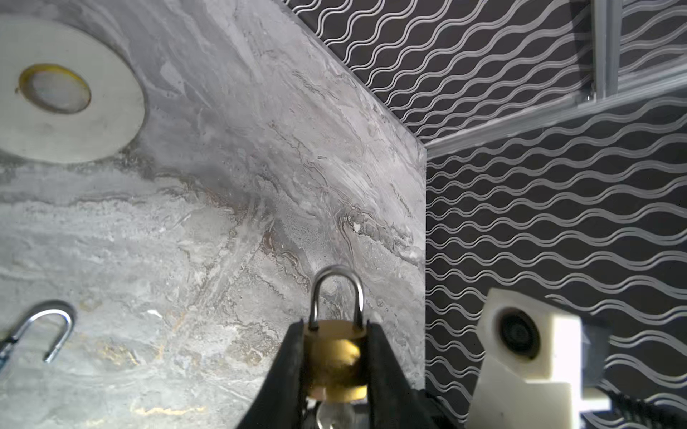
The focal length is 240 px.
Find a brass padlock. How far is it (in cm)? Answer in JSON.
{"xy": [335, 340], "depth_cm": 7.8}
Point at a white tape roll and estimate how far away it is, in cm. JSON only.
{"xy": [61, 58], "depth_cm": 21.3}
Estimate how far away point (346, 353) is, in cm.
7.4
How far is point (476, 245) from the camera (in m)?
0.624
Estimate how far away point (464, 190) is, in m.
0.694
